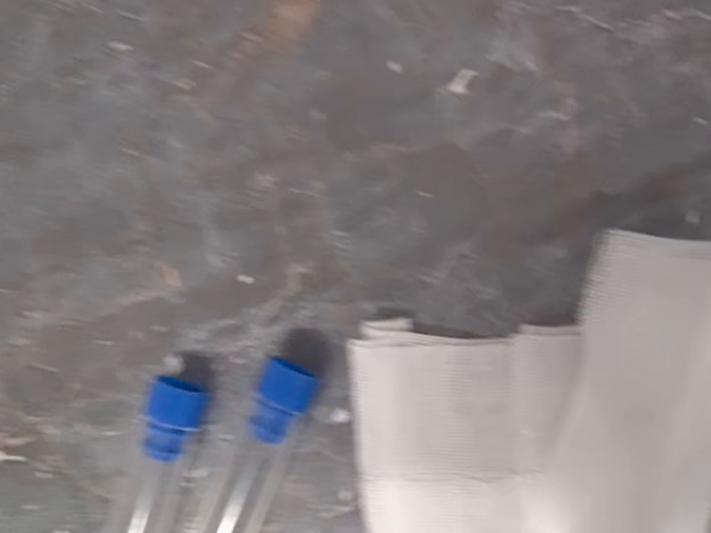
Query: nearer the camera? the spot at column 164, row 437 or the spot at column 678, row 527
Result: the spot at column 678, row 527
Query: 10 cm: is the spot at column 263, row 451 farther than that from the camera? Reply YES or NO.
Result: YES
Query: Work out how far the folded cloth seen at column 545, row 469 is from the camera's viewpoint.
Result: roughly 18.4 cm
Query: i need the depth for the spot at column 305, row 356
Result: roughly 20.8 cm
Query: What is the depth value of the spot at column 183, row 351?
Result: roughly 21.8 cm
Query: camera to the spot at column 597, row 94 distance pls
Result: roughly 19.6 cm
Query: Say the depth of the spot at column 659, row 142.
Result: roughly 19.0 cm
